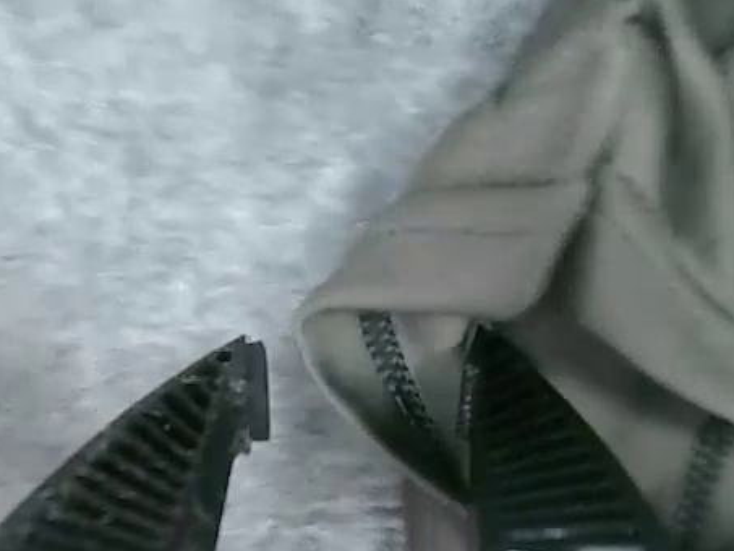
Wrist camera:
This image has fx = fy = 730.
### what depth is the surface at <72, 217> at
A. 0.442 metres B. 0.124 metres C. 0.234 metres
B

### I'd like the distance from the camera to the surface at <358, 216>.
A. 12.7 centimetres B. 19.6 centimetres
A

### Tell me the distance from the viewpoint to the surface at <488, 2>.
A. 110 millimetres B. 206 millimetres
A

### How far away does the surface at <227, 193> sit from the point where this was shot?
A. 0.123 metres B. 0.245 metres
A

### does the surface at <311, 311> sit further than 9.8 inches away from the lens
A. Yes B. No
B

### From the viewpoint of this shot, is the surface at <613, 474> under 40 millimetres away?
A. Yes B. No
B

